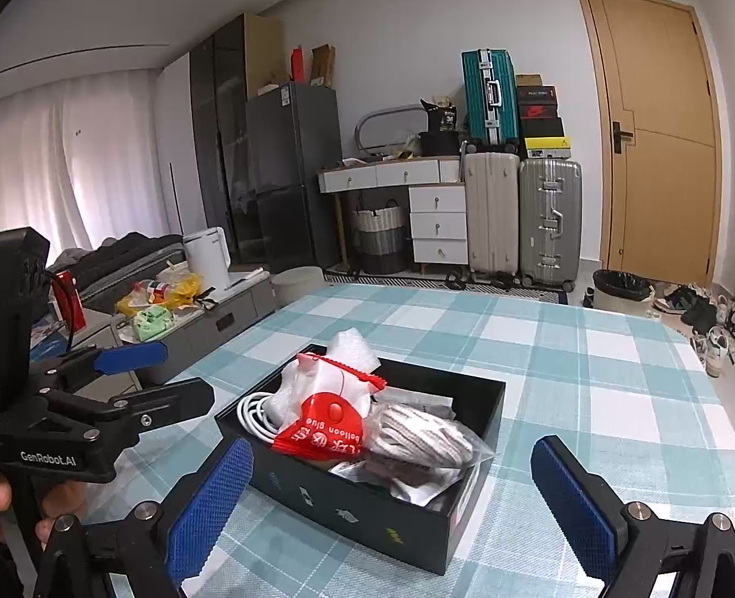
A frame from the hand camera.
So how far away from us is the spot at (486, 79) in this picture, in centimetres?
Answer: 150.8
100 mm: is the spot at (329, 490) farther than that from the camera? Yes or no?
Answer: Yes.
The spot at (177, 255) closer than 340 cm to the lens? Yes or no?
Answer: Yes.
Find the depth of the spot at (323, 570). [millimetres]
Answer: 166
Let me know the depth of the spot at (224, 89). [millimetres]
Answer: 2306
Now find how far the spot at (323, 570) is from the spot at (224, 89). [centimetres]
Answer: 314.4
